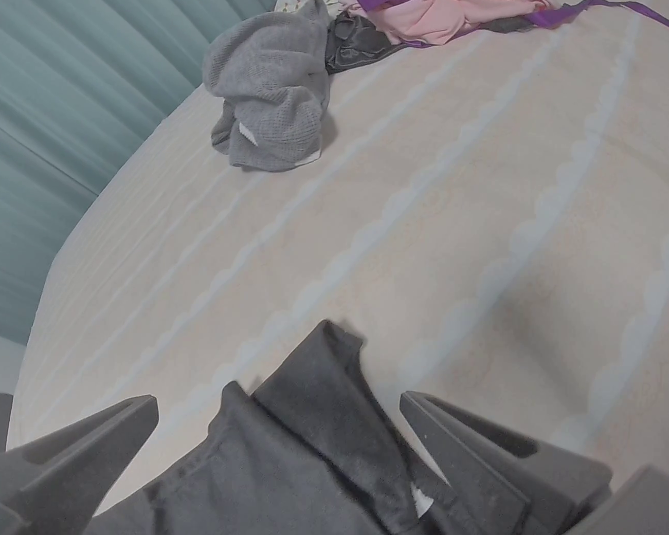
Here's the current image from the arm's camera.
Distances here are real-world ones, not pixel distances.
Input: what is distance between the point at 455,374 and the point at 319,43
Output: Estimated: 0.384 metres.
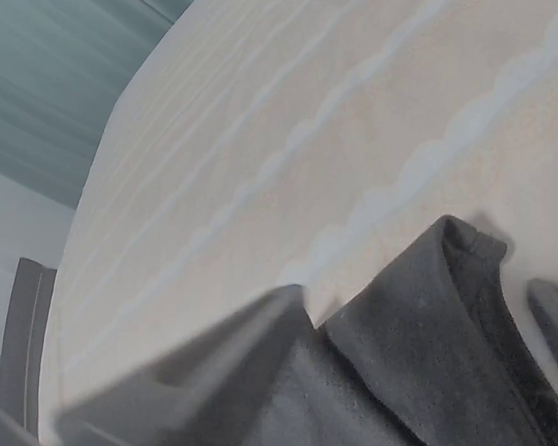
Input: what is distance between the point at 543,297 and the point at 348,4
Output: Estimated: 0.229 metres.
